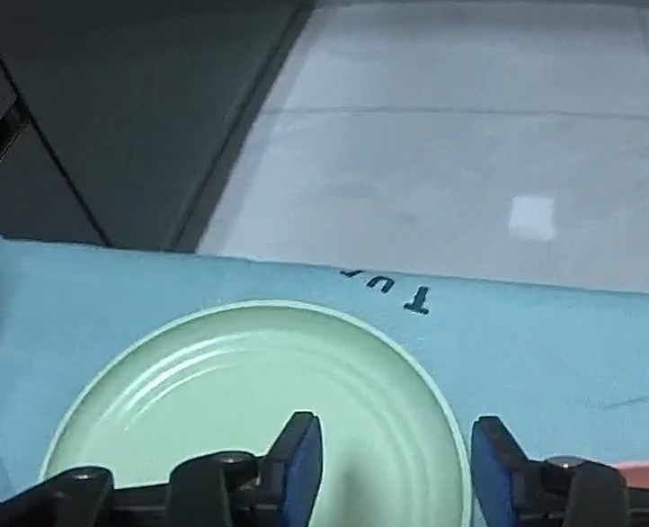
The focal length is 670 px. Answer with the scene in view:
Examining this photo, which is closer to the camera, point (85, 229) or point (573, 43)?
point (85, 229)

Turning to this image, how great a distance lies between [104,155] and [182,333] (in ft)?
2.004

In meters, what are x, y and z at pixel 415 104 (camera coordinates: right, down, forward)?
(0.161, -0.287, 1.176)

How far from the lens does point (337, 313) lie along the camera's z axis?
240 millimetres

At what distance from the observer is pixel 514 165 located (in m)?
1.039

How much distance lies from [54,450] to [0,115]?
1.635 feet

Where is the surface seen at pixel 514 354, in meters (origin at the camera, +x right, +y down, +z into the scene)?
(0.066, 0.032, 0.226)

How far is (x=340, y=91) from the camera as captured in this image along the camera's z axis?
4.099ft

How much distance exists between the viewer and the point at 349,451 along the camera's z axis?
8.45 inches

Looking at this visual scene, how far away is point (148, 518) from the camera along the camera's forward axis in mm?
93

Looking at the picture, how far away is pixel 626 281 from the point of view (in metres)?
0.860

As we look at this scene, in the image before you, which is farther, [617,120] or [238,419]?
[617,120]

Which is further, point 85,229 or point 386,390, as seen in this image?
point 85,229

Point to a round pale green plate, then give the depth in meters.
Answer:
(244, 417), 0.231 meters

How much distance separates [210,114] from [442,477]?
3.071ft

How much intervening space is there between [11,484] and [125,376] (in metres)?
0.067

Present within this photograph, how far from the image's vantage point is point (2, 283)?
310 mm

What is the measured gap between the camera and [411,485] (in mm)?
203
